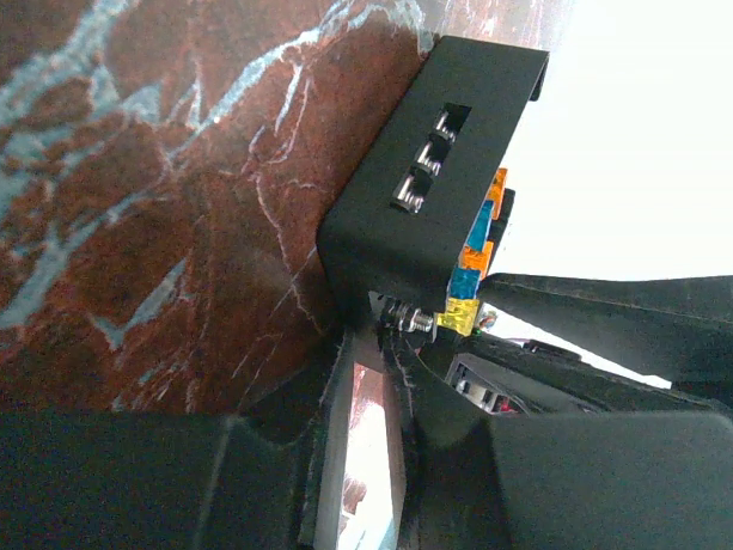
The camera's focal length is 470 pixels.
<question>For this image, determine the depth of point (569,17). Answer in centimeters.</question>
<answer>about 52.0 centimeters</answer>
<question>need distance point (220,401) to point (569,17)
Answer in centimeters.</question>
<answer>about 58.9 centimeters</answer>
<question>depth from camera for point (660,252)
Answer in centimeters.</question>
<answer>about 68.9 centimeters</answer>
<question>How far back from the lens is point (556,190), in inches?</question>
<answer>about 27.8 inches</answer>
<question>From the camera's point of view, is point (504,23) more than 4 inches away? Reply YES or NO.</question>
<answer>YES</answer>
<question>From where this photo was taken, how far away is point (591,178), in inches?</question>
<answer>about 26.7 inches</answer>
